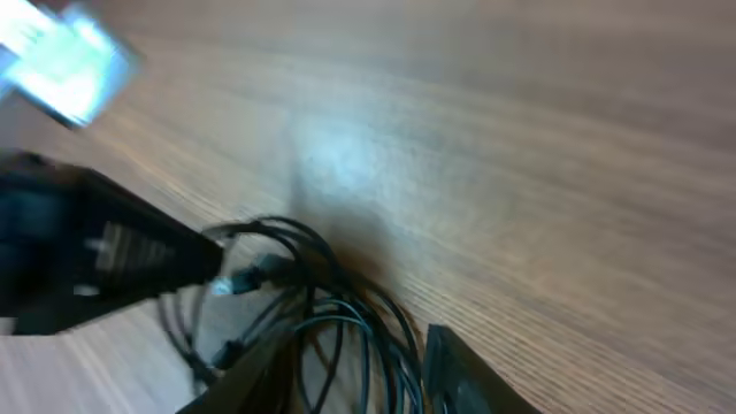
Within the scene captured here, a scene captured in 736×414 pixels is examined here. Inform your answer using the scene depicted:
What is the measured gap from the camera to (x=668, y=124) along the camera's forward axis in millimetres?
174

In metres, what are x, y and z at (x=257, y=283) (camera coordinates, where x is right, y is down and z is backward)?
(-0.068, 0.049, -0.235)

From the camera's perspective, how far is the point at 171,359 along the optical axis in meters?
0.254

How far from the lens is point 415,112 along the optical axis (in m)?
0.234

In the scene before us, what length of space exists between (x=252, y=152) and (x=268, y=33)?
0.113 m

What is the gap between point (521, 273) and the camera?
181 mm

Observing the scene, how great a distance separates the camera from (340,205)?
0.235 meters

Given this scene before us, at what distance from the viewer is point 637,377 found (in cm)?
15.1

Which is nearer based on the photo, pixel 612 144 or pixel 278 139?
pixel 612 144

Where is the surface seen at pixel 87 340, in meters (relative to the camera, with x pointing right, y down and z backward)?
(-0.221, 0.108, -0.295)

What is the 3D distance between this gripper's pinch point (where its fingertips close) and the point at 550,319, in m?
0.115

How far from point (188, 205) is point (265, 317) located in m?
0.121

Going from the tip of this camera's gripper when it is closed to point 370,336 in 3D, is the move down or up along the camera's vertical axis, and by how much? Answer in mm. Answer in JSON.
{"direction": "down", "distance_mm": 34}

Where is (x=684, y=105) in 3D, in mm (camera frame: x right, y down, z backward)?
(151, -48, -174)

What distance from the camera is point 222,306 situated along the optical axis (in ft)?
0.819

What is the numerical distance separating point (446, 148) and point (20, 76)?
0.631 feet

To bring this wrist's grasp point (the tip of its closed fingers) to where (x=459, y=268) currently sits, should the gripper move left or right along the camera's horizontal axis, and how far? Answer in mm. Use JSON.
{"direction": "right", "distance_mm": 50}

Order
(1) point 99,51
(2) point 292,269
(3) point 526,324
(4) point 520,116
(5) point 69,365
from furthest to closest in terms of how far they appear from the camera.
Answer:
(5) point 69,365
(2) point 292,269
(4) point 520,116
(3) point 526,324
(1) point 99,51

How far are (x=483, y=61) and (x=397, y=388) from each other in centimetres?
19.1

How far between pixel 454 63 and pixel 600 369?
0.595 feet

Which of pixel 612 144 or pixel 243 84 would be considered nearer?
pixel 612 144

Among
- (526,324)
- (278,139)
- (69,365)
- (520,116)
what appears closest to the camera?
(526,324)

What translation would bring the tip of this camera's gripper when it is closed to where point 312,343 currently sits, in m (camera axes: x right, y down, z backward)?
(-0.030, 0.045, -0.121)

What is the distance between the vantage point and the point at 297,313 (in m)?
0.225

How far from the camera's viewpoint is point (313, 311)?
0.723 ft

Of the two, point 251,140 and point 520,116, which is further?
point 251,140

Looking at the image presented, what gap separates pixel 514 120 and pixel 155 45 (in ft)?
1.232
